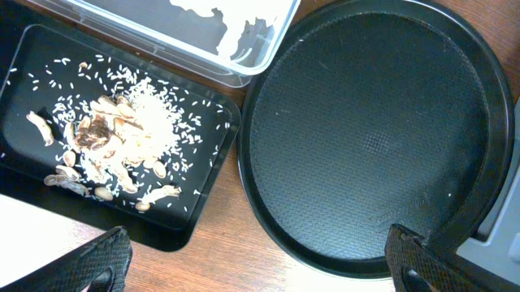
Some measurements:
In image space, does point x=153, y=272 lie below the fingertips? Yes.
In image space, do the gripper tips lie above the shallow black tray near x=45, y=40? No.
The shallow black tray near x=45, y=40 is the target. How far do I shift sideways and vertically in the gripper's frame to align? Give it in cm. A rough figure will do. Go 24 cm left and 5 cm up.
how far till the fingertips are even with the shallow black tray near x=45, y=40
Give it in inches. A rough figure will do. That'd be 9 in.
